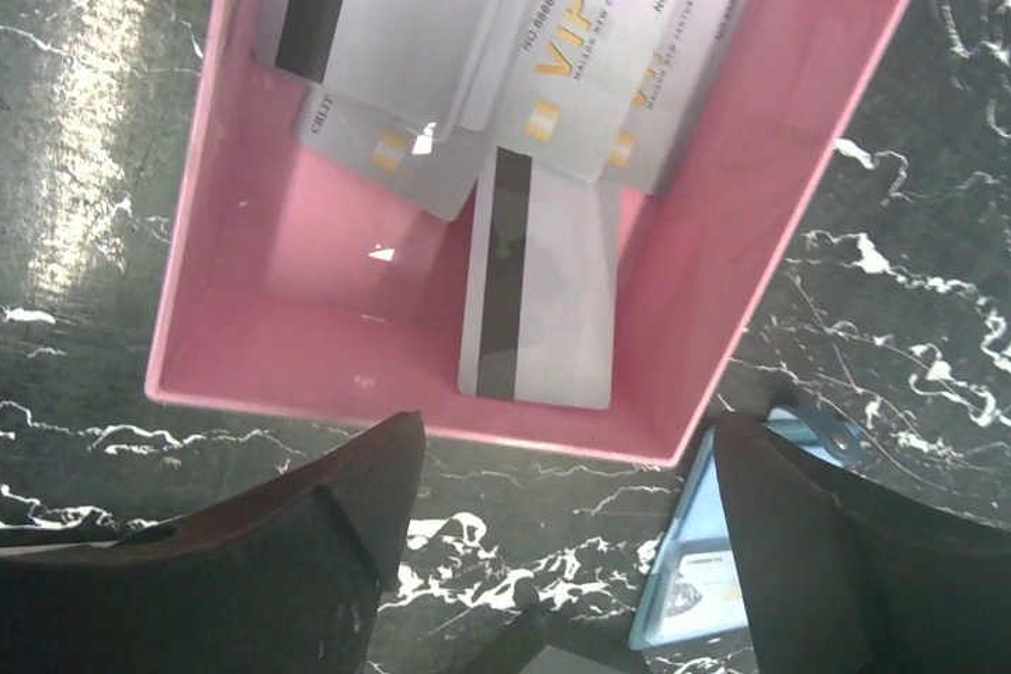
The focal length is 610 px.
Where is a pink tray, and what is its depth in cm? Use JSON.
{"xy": [308, 326], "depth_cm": 18.8}
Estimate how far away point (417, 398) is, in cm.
17.4
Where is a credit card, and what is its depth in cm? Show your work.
Pixel: (538, 316)
Opposite edges: (533, 401), (555, 170)
Size in the image = √((555 − 533)² + (401 − 170)²) = 232 px
True size ≈ 7.7 cm
Distance = focal length × true size ÷ size in the image = 610 × 7.7 ÷ 232 = 20.2 cm
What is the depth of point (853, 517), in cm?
7.7
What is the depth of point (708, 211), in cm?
21.2
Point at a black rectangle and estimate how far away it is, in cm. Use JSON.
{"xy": [315, 35], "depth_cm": 16.0}
